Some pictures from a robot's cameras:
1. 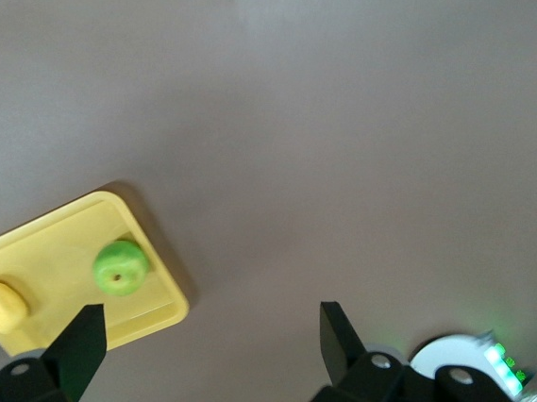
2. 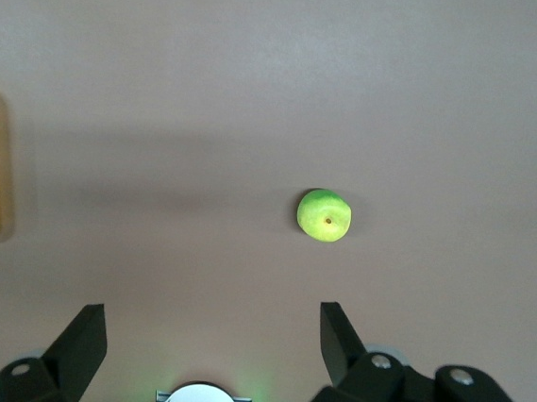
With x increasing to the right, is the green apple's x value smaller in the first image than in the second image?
Yes
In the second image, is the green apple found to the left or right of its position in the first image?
Right
